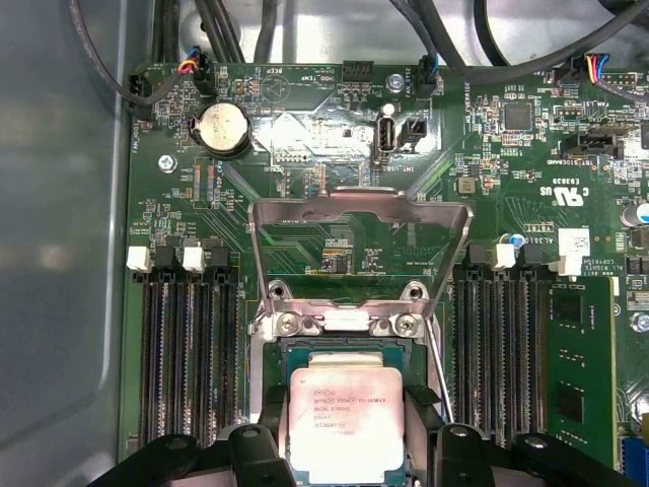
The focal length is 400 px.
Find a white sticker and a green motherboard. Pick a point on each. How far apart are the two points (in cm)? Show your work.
White sticker: pixel (573, 238), depth: about 16.5 cm
Green motherboard: pixel (544, 156), depth: about 16.8 cm
Offset across the image: about 3.6 cm
Depth offset = 16.8 - 16.5 = 0.3 cm
Total distance = sqrt(offset across the image^2 + depth offset^2) = sqrt(3.6^2 + 0.3^2) = 3.6 cm
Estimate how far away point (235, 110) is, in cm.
16.3
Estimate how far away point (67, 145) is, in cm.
13.0
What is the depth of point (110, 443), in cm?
15.6
